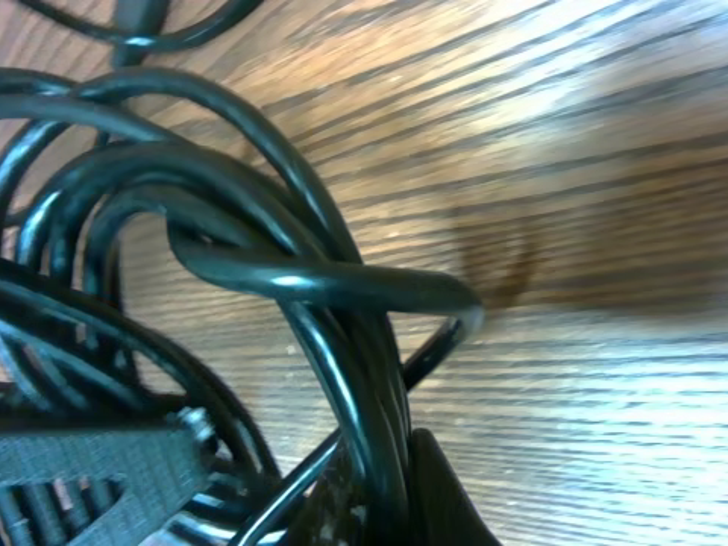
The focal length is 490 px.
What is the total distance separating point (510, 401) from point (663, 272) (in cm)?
4.9

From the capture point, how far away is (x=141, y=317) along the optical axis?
20.7 cm

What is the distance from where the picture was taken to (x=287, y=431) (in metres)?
0.18

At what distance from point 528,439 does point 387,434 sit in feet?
0.21

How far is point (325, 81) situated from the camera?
12.5cm

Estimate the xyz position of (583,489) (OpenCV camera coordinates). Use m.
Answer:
(0.055, 0.054, 0.118)

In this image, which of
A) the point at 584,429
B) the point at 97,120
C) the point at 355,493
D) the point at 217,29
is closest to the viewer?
the point at 355,493

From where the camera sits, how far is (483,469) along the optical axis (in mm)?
134

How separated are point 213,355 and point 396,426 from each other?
0.414 feet

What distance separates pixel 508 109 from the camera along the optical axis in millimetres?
102

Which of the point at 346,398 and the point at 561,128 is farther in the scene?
the point at 561,128

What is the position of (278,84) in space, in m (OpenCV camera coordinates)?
(-0.023, -0.051, 0.134)

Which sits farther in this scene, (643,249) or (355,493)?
(643,249)

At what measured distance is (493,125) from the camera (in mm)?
105

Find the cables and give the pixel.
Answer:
[290, 281]

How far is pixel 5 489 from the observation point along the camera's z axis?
0.09 metres

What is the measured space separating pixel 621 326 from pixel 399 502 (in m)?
0.06

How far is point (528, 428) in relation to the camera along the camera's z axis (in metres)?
0.12
